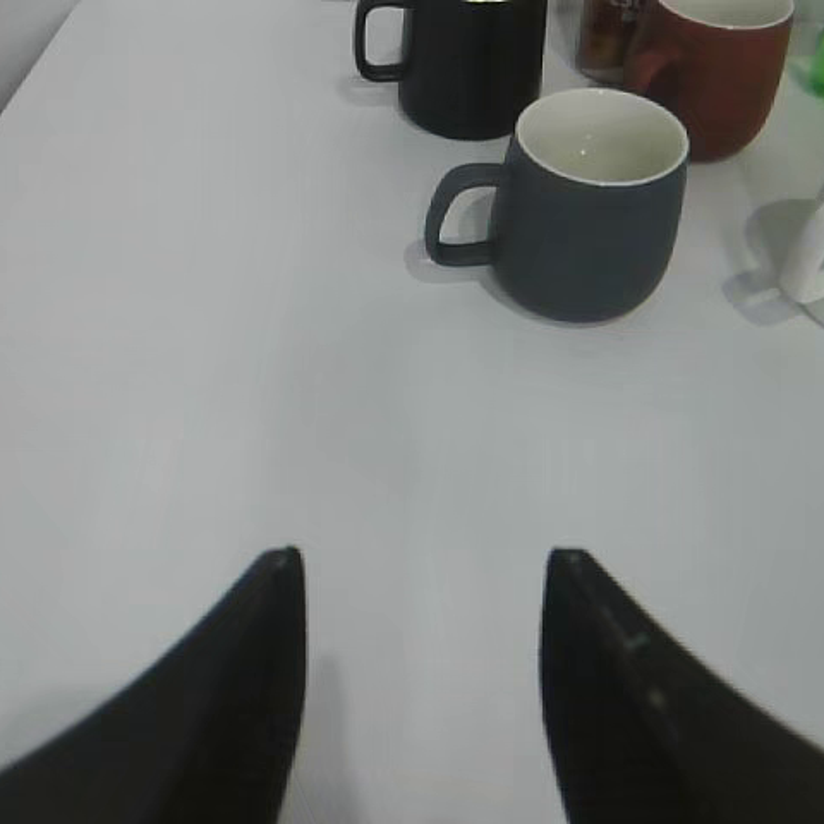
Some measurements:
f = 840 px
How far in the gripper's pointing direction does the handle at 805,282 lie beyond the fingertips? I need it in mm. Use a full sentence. The approach-axis offset between the TCP and the handle at 805,282 is 286 millimeters.
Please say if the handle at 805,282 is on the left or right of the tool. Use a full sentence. For alignment with the handle at 805,282, the direction of travel is right.
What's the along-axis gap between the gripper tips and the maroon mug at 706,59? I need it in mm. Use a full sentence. The along-axis distance from the fingertips to the maroon mug at 706,59 works out to 398 millimeters.
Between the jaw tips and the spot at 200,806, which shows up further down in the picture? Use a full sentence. The spot at 200,806 is further down in the picture.
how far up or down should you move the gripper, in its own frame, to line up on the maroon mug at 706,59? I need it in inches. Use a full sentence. The TCP, moving up or down in the gripper's frame to center on the maroon mug at 706,59, needs to go 2.9 inches up.
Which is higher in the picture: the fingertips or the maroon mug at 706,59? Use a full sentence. In the picture, the maroon mug at 706,59 appears higher than the fingertips.
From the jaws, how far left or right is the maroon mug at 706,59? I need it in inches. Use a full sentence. Centering the tool tip on the maroon mug at 706,59 calls for a sideways translation of 6.3 inches right.
